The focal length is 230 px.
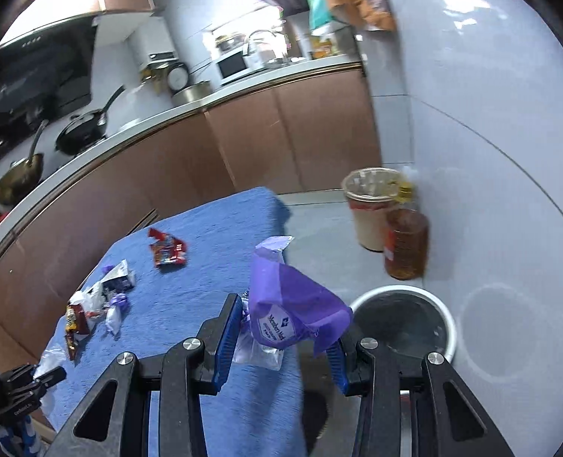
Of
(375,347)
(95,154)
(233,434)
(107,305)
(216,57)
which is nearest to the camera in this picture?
(375,347)

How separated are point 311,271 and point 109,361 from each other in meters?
0.809

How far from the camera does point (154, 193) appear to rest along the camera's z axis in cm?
91.0

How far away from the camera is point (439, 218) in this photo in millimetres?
520

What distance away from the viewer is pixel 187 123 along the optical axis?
108.0cm

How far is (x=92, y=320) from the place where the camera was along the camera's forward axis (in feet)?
1.051

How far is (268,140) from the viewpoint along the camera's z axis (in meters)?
1.203

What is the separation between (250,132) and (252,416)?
4.169ft

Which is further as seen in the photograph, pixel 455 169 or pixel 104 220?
pixel 104 220

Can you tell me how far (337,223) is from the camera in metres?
1.160

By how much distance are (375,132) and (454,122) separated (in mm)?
749

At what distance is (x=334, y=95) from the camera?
3.101 ft

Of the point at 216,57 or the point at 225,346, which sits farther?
the point at 216,57

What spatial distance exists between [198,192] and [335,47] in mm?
1082

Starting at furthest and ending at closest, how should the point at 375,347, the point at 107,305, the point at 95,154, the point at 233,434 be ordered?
the point at 95,154
the point at 107,305
the point at 233,434
the point at 375,347

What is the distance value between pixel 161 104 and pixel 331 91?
4.460 feet

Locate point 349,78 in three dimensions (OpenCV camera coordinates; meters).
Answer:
(0.313, -0.697, 0.865)

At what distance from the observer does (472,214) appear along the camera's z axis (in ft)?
0.944

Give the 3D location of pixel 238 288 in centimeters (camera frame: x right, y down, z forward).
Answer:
(-6.2, 8.5, 31.7)

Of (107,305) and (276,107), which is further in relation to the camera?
(276,107)

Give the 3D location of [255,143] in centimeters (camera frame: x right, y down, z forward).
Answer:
(-14.3, -48.2, 123.8)

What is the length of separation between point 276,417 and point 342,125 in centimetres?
114.6

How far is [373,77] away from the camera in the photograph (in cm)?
69.7
